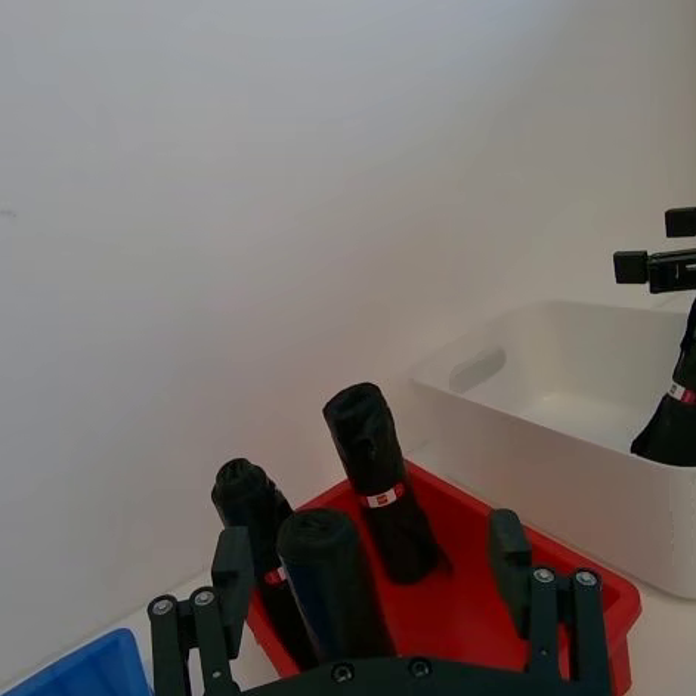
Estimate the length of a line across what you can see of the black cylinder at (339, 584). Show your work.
Real span ≈ 3.8 cm
Edges: (297, 599), (371, 574)
Span in the image = √((371 - 297)² + (599 - 574)²) = 78 px
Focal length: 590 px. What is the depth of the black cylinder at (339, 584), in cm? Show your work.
Distance from the camera = focal length × real span / span in the image = 590 × 3.8 / 78 = 28.7 cm
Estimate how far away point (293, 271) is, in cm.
52.9
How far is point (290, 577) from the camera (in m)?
0.280
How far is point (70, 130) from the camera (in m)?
0.425
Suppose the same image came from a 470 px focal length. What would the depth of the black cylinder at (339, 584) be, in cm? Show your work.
Distance from the camera = focal length × real span / span in the image = 470 × 3.8 / 78 = 22.9 cm
